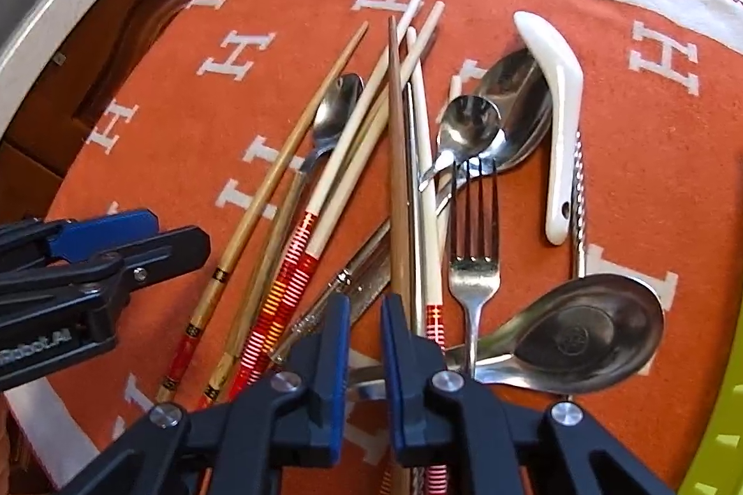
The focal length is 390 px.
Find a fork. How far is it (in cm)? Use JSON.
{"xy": [473, 275], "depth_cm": 14.8}
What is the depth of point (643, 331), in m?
0.097
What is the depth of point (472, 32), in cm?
20.0
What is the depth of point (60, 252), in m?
0.140
